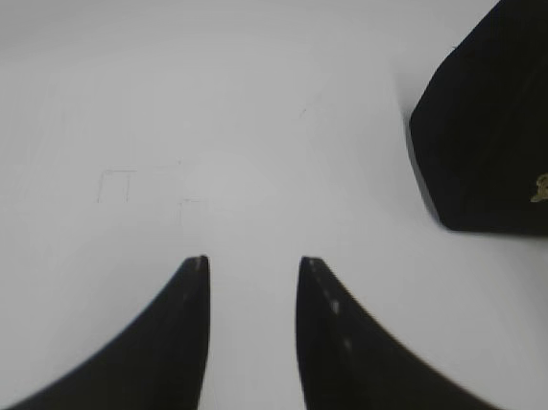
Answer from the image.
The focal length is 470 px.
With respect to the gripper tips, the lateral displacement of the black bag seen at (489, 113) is 0.165 meters to the right.
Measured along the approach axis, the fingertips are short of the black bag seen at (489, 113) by 0.222 meters.
